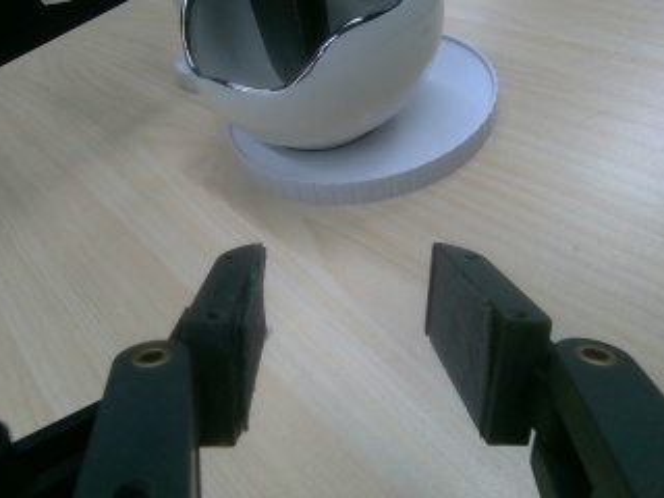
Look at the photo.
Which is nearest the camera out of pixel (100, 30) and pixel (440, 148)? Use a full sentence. Checking pixel (100, 30) against pixel (440, 148), the one with less depth is pixel (440, 148).
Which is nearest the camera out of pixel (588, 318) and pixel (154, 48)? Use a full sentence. Checking pixel (588, 318) against pixel (154, 48), the one with less depth is pixel (588, 318).
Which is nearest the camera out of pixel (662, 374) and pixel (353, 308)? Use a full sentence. Checking pixel (662, 374) against pixel (353, 308), the one with less depth is pixel (662, 374).
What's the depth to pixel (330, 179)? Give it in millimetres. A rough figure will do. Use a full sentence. Looking through the camera, pixel (330, 179) is about 237 millimetres away.
